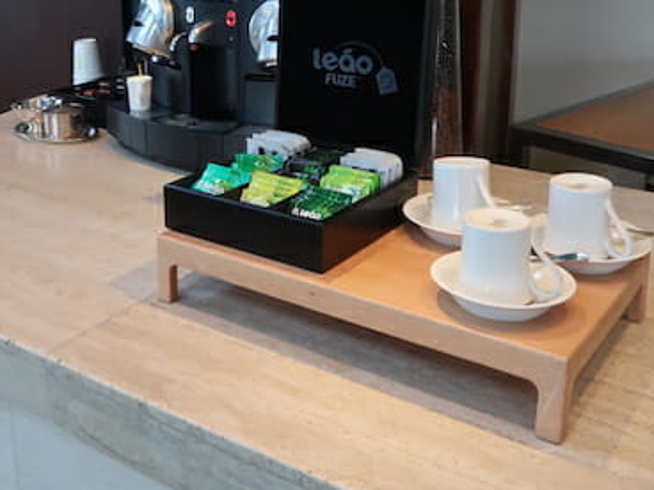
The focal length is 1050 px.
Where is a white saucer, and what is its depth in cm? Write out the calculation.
Pixel: (493, 309)
Endpoints: (430, 277), (569, 299)
Size in pixels = √((569 - 430)² + (299 - 277)²) = 141 px
Real size ≈ 14.0 cm
Distance from the camera = focal length × real size / size in pixels = 1050 × 14.0 / 141 = 104.3 cm
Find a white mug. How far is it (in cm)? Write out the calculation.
Pixel: (583, 219)
Endpoints: (551, 176), (612, 258)
Size in pixels = √((612 - 551)² + (258 - 176)²) = 102 px
Real size ≈ 10.6 cm
Distance from the camera = focal length × real size / size in pixels = 1050 × 10.6 / 102 = 109.1 cm
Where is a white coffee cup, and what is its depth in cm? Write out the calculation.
Pixel: (502, 260)
Endpoints: (470, 210), (530, 302)
Size in pixels = √((530 - 470)² + (302 - 210)²) = 110 px
Real size ≈ 10.5 cm
Distance from the camera = focal length × real size / size in pixels = 1050 × 10.5 / 110 = 100.2 cm
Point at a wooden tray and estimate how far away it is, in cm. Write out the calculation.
Pixel: (429, 309)
Endpoints: (159, 252), (638, 320)
Size in pixels = √((638 - 159)² + (320 - 252)²) = 484 px
Real size ≈ 48.2 cm
Distance from the camera = focal length × real size / size in pixels = 1050 × 48.2 / 484 = 104.6 cm
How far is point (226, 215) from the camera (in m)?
1.163
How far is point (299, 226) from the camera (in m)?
1.108
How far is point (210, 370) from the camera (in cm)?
106.5
